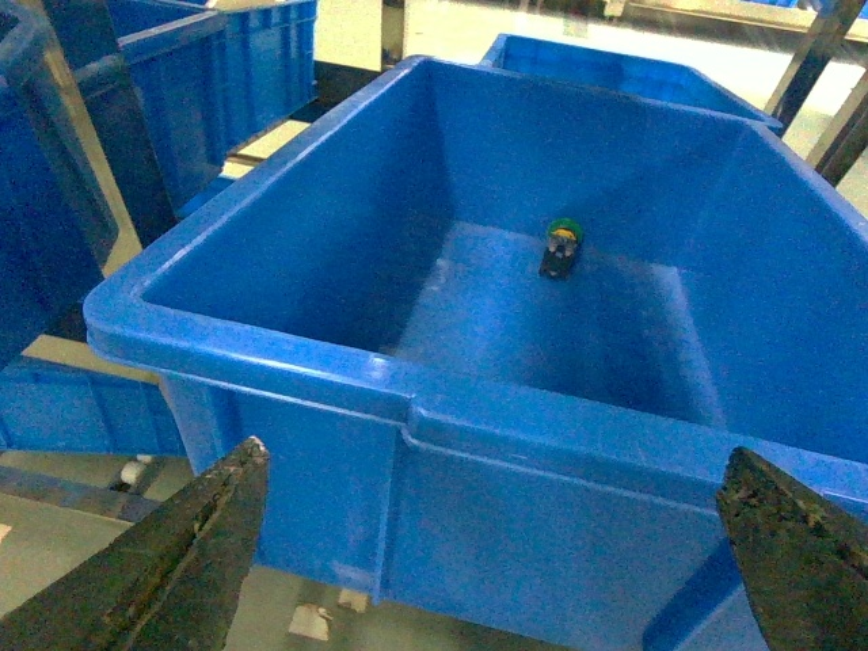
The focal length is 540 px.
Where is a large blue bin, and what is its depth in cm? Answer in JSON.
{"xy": [638, 75], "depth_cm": 91.2}
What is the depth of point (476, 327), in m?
0.49
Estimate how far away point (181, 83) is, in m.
0.53
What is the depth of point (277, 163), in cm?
28.5
